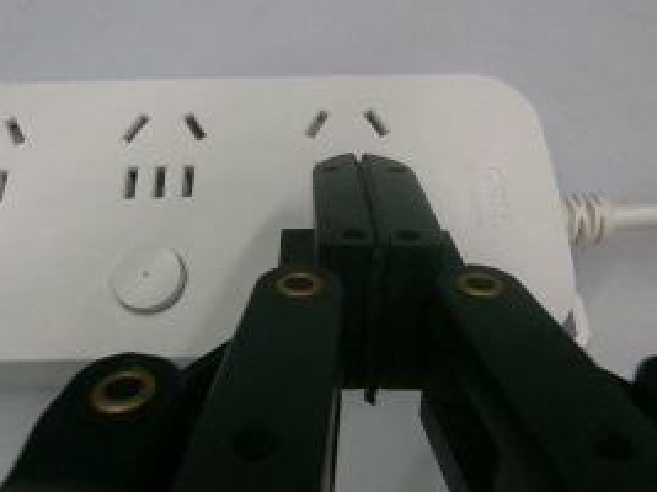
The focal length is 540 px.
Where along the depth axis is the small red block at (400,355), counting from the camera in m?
I don't see any small red block in this image.
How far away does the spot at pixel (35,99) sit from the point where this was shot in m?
Its depth is about 0.125 metres.
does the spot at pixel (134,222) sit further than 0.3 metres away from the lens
No
